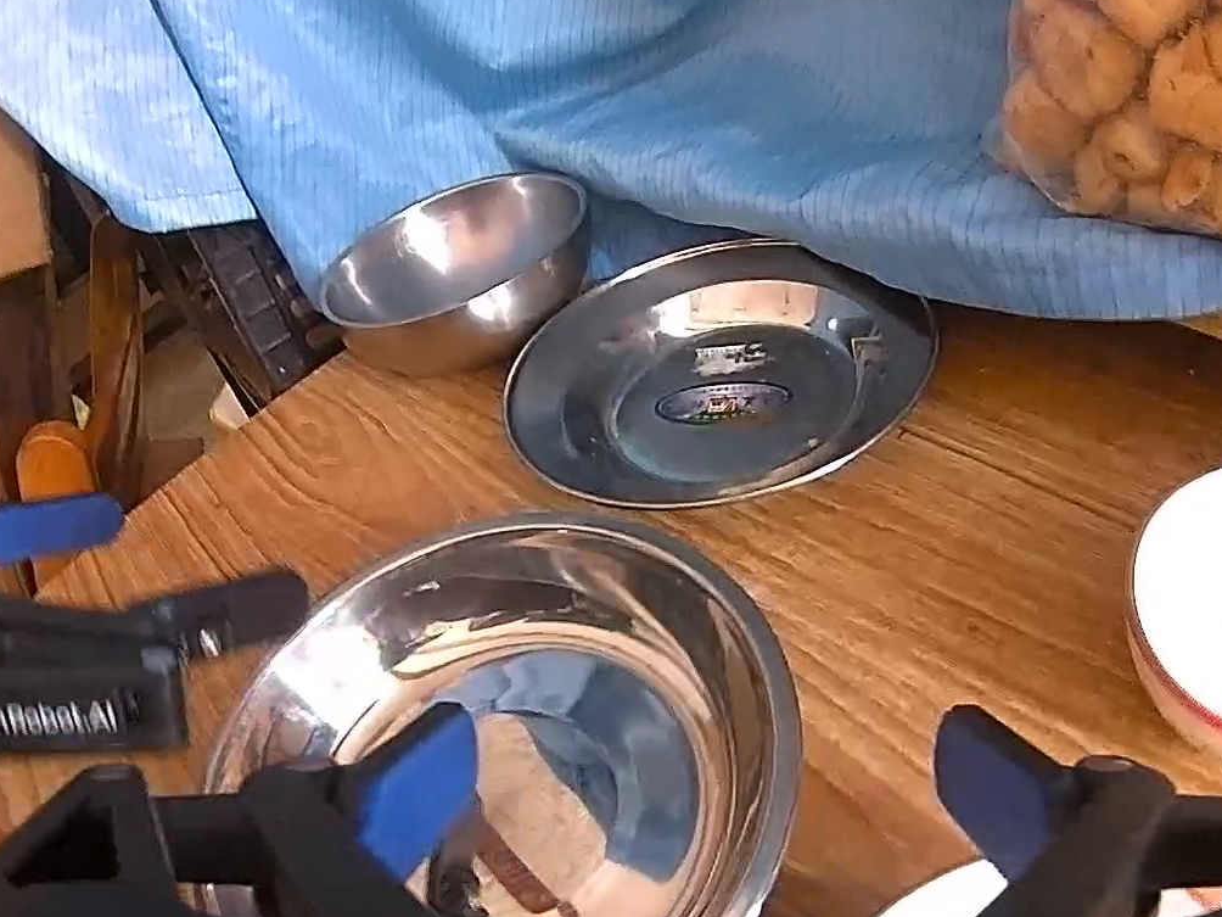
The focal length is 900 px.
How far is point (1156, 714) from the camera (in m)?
0.21
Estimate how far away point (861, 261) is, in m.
0.31
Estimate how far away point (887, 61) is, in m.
0.33
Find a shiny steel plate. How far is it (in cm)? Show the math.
Position in the image: (730, 372)
Edges: (508, 434), (930, 313)
Apparent size = √((930 - 508)² + (434 - 313)²) = 439 px
Actual size ≈ 15.9 cm
Distance from the camera = focal length · actual size / apparent size = 900 · 15.9 / 439 = 32.6 cm
